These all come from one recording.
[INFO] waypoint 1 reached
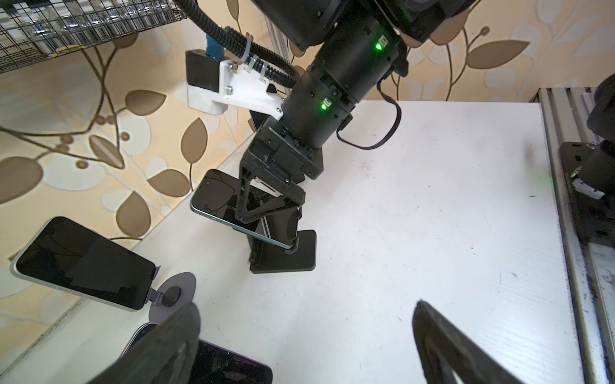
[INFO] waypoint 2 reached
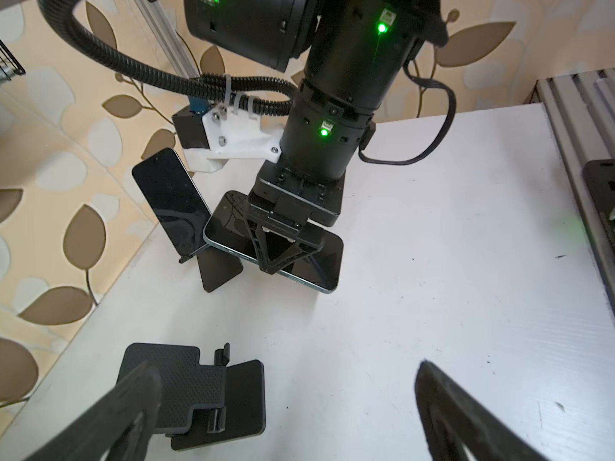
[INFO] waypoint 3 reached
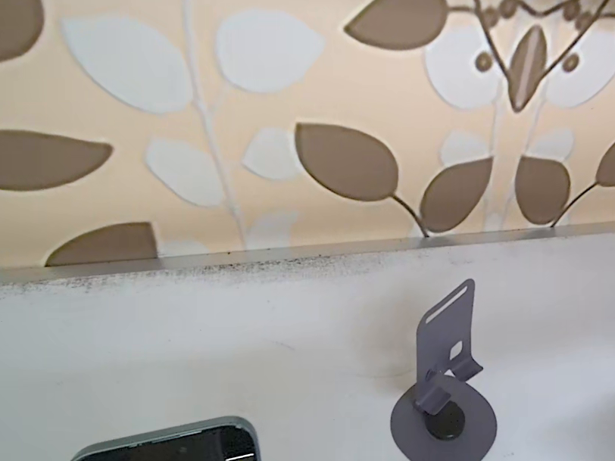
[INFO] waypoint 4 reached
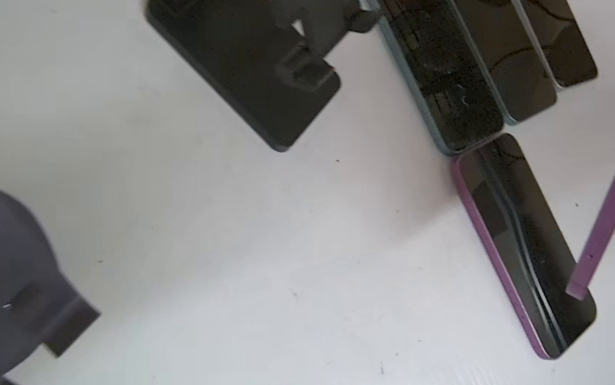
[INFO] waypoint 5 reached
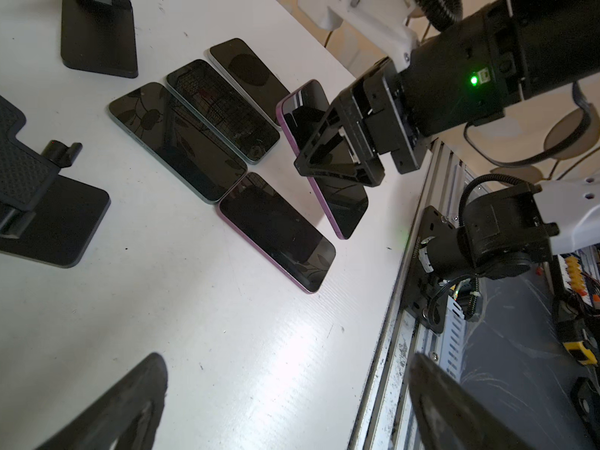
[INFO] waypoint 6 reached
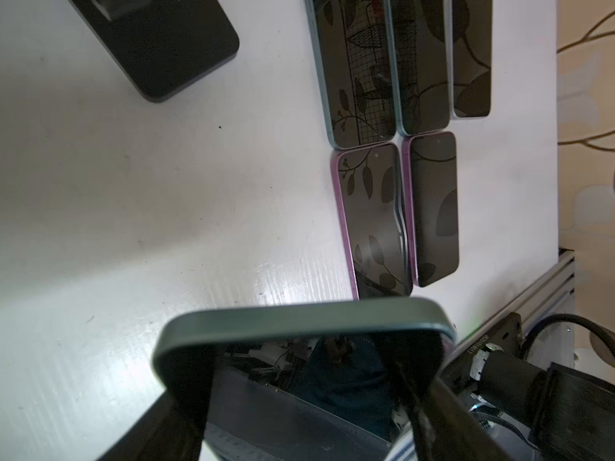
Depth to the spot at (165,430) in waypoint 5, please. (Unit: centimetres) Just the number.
19.2
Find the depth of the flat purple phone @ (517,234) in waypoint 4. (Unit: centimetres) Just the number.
35.4
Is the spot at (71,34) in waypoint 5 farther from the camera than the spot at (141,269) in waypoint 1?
no
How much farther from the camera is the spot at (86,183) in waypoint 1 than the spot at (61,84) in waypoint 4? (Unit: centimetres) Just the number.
16.7
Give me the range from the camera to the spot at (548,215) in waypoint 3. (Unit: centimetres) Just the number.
56.5
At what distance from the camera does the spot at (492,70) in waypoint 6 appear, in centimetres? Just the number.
30.8
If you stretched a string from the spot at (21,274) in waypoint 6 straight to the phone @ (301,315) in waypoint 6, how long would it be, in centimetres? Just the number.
17.0
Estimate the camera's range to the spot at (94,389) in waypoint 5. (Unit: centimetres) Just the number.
18.1
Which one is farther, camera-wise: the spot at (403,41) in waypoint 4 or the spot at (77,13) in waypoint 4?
spot at (403,41) in waypoint 4
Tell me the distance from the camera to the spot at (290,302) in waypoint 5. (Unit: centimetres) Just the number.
27.8
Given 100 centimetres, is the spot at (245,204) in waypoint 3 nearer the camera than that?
yes
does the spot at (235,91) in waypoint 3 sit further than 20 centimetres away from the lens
yes
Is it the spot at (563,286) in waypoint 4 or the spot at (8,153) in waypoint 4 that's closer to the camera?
spot at (8,153) in waypoint 4
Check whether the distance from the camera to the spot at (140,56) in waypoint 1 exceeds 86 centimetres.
no
